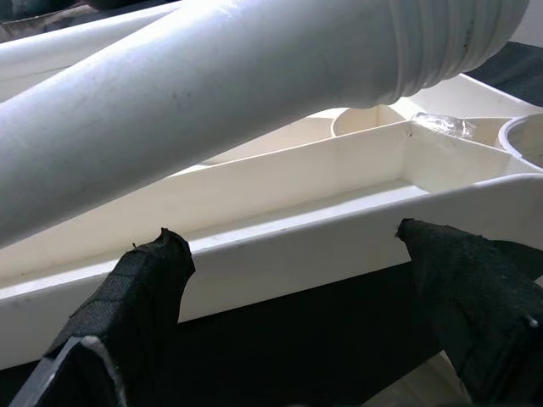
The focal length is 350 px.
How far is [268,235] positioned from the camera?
0.120 meters

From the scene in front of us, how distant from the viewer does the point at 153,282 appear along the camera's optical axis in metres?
0.077

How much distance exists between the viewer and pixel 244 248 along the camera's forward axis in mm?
119

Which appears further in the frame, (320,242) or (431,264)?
(320,242)

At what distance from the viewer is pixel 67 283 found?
109mm

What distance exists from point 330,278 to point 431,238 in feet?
0.185

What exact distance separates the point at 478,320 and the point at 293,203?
15.1 cm

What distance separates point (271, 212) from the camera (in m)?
0.215

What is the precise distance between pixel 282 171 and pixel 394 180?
0.074 meters

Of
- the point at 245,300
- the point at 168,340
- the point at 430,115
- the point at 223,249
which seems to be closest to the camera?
the point at 168,340

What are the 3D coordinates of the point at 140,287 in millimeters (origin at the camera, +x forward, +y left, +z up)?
(71, 27, -16)

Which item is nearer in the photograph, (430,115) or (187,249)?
(187,249)

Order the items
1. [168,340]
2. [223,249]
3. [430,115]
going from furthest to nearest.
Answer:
[430,115] > [223,249] > [168,340]

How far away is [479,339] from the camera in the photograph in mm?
68

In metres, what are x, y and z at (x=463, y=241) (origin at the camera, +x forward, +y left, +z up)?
(0.079, -0.044, -0.008)

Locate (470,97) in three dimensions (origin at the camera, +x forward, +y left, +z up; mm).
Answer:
(198, -115, 65)

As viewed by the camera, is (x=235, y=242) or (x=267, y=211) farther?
(x=267, y=211)

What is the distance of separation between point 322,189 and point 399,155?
5.1 cm

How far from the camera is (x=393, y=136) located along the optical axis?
20.2 cm

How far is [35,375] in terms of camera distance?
56mm

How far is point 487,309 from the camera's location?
2.64 inches

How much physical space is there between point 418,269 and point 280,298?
0.244ft
